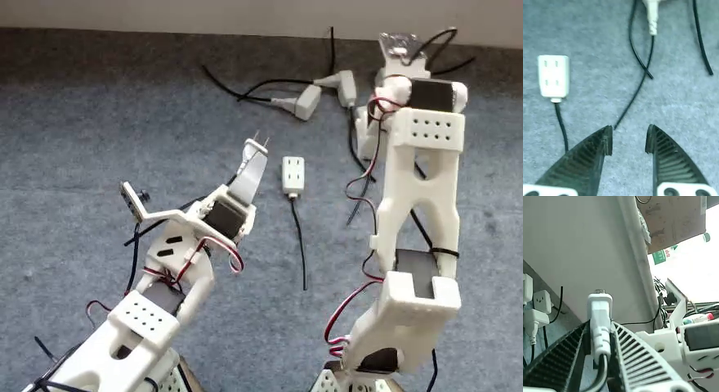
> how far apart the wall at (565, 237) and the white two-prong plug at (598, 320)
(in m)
Approx. 0.362 meters
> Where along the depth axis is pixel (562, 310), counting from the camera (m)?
Approx. 0.547 meters
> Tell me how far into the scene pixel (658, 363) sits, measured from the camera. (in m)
Approx. 0.093 meters
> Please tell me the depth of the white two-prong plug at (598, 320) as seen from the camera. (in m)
Approx. 0.123 meters
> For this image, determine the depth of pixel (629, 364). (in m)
Approx. 0.094 meters
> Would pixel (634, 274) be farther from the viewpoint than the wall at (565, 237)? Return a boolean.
True
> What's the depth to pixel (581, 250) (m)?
Approx. 0.479 meters
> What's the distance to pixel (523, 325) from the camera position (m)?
Approx. 0.335 meters
